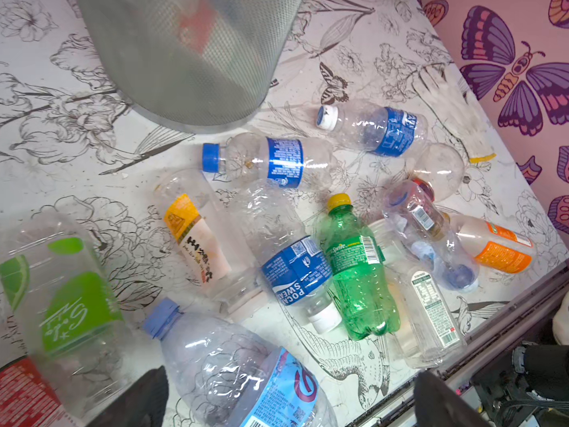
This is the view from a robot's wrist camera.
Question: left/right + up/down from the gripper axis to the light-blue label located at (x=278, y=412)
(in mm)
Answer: left by 12 mm, down by 148 mm

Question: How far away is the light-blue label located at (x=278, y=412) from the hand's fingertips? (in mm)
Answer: 170 mm

